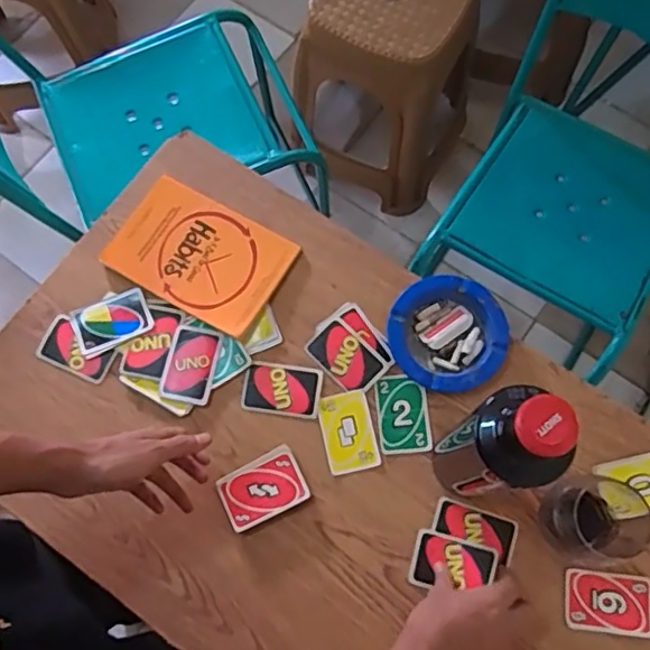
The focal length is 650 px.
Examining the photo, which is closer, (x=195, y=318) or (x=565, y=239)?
(x=195, y=318)

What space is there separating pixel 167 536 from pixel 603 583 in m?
0.444

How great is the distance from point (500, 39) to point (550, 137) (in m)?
0.715

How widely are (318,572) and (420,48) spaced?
2.854 feet

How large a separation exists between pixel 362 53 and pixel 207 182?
50.1 centimetres

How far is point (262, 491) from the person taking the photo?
669mm

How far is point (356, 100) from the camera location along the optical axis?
1.572 m

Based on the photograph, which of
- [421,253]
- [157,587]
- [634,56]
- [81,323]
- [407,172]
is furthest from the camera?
[634,56]

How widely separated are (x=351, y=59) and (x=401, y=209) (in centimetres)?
40.1

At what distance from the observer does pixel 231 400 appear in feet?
2.325

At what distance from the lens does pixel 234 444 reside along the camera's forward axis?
695mm

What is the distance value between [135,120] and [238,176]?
16.79 inches

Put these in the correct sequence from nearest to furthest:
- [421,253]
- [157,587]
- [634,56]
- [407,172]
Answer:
[157,587]
[421,253]
[407,172]
[634,56]

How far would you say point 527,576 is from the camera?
641 millimetres

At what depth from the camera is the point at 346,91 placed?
1.572 metres

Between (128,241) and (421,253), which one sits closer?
(128,241)

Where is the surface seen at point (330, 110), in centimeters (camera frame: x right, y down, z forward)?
(1.2, -49.9, 150.5)

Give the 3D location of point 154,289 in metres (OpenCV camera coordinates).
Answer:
(-0.195, -0.040, 0.738)

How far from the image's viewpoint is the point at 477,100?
1.471m

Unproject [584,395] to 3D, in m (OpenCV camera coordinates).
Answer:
(0.276, 0.075, 0.689)

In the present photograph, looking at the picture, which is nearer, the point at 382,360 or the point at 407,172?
the point at 382,360

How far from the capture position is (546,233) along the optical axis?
3.393 ft

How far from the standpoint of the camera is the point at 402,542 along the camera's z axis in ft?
2.197
